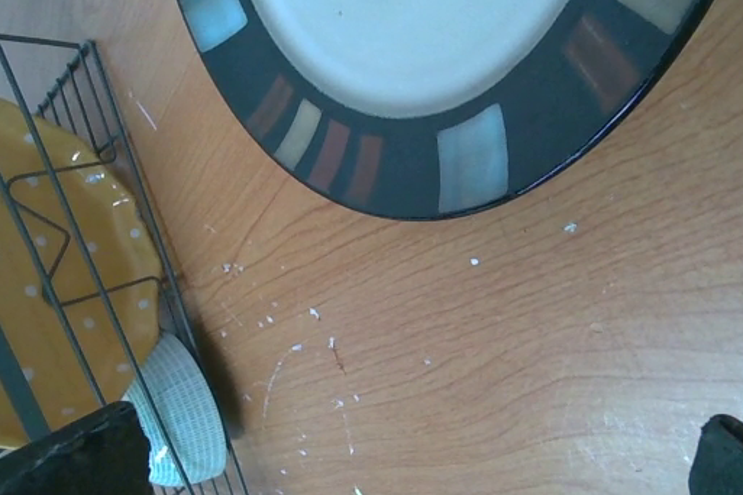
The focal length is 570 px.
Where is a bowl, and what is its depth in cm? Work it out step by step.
Position in the image: (183, 414)
Opposite edges: (152, 351), (198, 484)
Size in pixels = √((198 − 152)² + (484 − 351)²) = 141 px
Actual size ≈ 9.3 cm
Distance from the camera = focal length × actual size / size in pixels = 570 × 9.3 / 141 = 37.6 cm
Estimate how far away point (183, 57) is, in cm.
29.6
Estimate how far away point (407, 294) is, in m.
0.239
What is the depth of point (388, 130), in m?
0.193
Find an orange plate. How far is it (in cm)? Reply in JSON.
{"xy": [23, 298], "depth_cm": 31.4}
